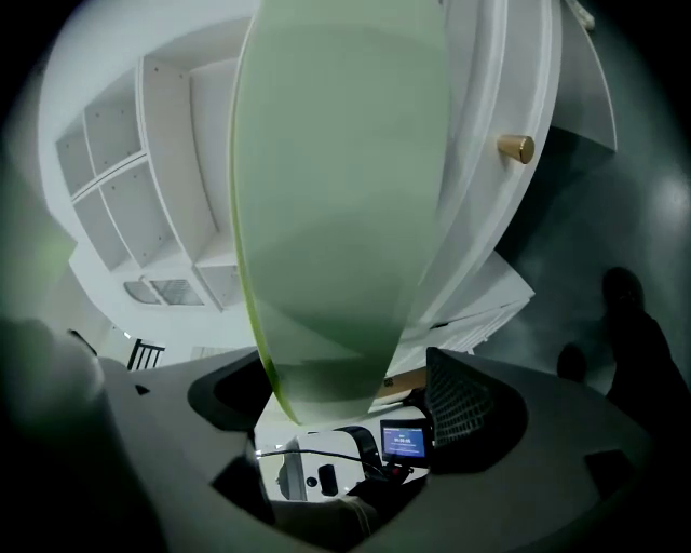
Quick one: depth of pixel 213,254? 519 mm
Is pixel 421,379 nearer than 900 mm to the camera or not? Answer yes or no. yes
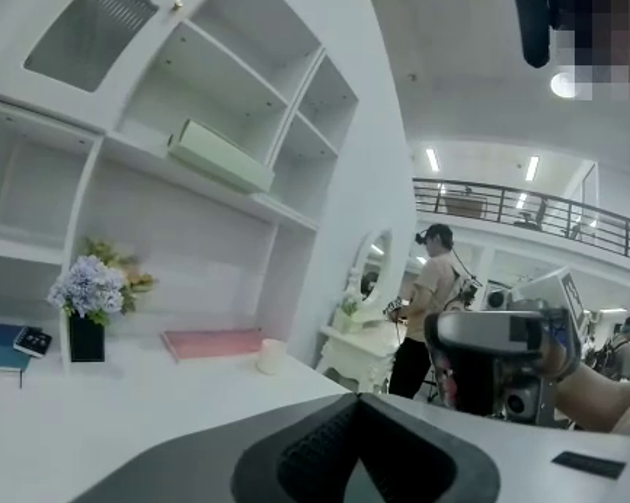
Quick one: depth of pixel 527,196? 2963 mm
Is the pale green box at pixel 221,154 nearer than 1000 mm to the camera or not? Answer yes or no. yes
